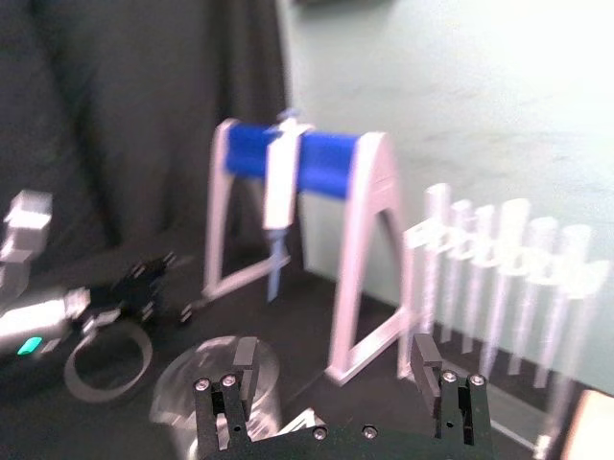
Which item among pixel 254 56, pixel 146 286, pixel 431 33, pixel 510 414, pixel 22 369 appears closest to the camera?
pixel 510 414

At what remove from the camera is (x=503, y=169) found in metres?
0.68

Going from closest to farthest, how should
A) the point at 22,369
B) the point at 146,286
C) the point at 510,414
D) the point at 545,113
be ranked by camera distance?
the point at 510,414
the point at 146,286
the point at 22,369
the point at 545,113

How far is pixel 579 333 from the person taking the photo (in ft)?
1.00

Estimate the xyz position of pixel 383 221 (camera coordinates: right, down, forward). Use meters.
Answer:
(0.089, -0.010, 0.435)

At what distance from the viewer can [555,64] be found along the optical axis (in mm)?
577

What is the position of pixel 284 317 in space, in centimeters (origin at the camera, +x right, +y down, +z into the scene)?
(-3.3, 13.1, 56.9)

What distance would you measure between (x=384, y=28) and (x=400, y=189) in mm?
332

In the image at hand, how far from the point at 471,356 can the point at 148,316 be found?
0.39 m

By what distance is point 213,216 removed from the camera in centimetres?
59.9

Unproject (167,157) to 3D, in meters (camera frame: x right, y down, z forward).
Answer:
(-0.317, -0.168, 0.862)

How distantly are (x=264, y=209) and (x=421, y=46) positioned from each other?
43.3 cm

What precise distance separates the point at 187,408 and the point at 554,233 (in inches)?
25.16

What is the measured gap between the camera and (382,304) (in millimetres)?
576

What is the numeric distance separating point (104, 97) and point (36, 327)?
21.12 inches

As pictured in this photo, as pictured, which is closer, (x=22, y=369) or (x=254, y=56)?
(x=22, y=369)

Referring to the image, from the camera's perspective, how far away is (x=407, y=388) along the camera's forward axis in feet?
1.41

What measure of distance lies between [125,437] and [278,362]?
18.5 centimetres

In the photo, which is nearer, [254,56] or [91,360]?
[91,360]

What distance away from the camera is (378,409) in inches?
16.01

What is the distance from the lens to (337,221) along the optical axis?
101.6 cm

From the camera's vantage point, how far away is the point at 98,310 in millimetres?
412

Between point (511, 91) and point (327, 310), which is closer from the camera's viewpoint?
point (327, 310)
